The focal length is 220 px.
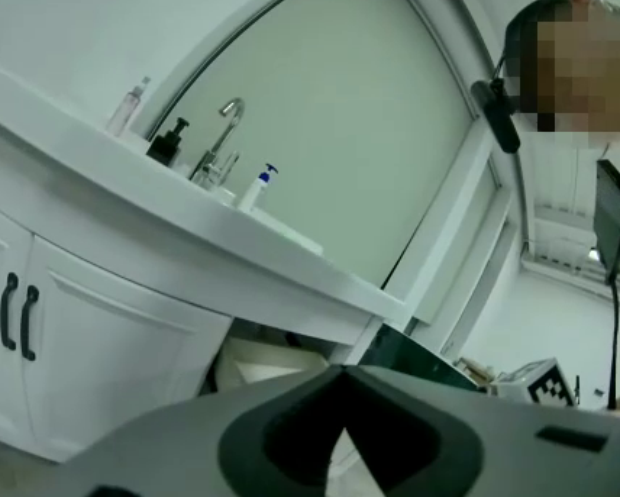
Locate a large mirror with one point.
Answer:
[317, 90]

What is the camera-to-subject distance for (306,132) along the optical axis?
94.4cm

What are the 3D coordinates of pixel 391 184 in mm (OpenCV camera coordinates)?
(487, -394, 1246)

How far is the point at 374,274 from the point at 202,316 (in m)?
1.25

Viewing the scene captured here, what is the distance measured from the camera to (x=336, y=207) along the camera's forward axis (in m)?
1.13

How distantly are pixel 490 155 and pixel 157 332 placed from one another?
8.759 ft

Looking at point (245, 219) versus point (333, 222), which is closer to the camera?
point (245, 219)

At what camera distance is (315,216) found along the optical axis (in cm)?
108.9

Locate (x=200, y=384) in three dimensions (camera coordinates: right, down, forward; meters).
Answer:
(-0.190, 0.223, 0.319)

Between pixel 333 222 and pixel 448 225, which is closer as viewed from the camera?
pixel 333 222

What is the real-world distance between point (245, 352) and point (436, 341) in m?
2.13

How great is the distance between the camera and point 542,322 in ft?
7.26

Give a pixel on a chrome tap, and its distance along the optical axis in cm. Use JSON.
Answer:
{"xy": [209, 158], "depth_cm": 58.6}

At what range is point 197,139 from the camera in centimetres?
76.8

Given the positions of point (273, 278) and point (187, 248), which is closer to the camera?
point (187, 248)

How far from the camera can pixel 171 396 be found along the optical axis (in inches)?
11.67

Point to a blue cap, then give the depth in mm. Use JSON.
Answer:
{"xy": [264, 177], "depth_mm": 651}

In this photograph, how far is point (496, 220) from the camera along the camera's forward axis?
1838 mm

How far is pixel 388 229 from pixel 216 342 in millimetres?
1244

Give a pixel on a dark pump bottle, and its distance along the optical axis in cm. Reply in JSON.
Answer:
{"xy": [167, 144], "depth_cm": 51.6}

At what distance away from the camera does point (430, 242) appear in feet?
4.41
